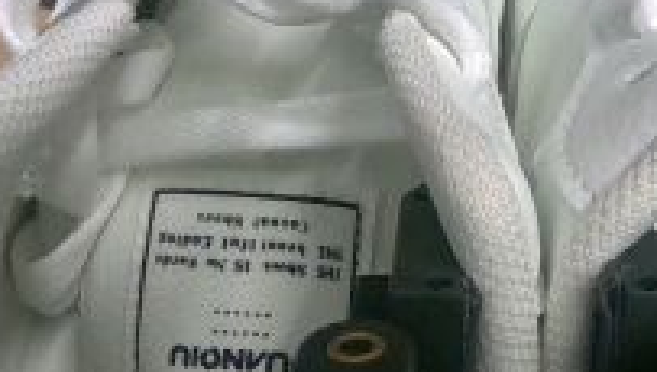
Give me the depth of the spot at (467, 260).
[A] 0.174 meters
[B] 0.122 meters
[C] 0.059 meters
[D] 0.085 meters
D
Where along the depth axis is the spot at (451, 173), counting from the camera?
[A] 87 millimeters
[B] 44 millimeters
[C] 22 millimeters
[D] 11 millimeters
A
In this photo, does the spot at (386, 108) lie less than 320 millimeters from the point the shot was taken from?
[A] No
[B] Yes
B
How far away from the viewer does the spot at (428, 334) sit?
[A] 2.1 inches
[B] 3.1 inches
B
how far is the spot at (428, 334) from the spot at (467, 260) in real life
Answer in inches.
0.4 inches
